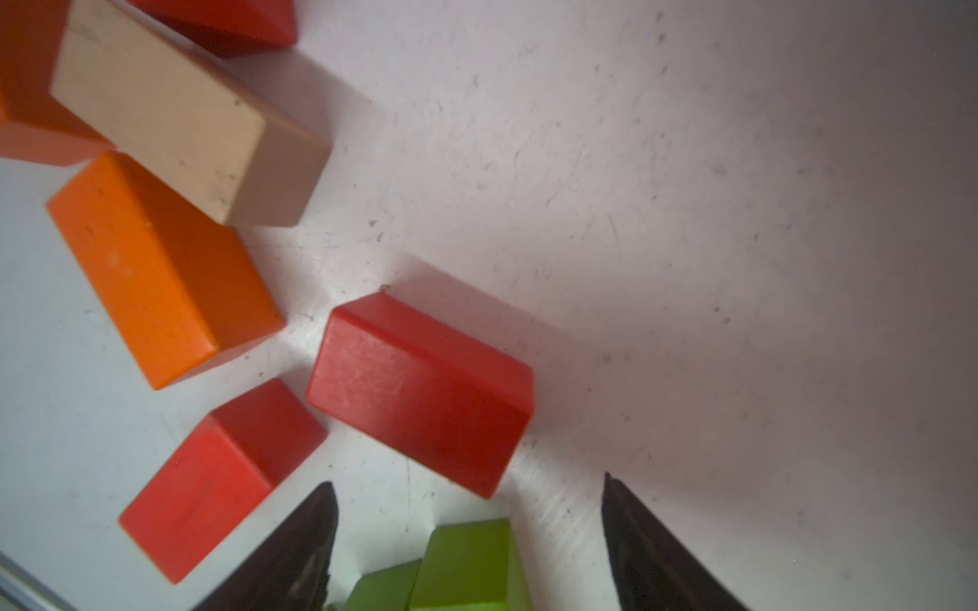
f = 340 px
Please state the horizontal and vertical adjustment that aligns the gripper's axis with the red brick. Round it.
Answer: left: 1 in, up: 1 in
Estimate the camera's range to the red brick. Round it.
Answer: 4 in
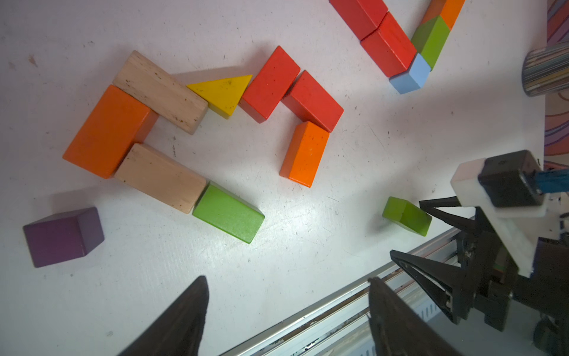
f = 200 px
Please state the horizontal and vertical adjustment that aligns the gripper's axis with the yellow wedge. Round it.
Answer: left: 2 in, up: 3 in
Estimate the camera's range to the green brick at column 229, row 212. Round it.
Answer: 7 in
